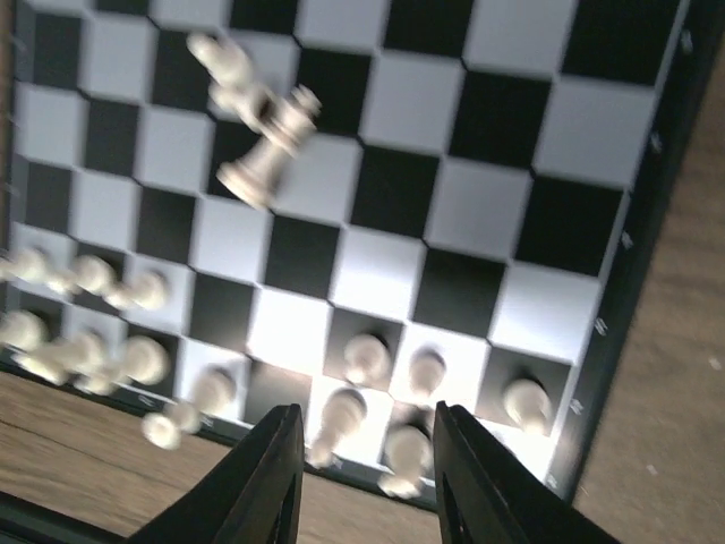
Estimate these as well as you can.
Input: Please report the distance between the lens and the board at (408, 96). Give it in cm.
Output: Somewhere near 16.1 centimetres.
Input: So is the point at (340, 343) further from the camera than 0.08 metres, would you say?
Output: yes
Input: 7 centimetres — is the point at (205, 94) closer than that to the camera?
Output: no
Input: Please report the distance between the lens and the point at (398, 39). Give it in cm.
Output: About 15.9 centimetres.
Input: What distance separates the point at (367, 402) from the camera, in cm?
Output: The point at (367, 402) sits about 18.1 centimetres away.
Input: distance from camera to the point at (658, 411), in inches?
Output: I'd say 6.8 inches.
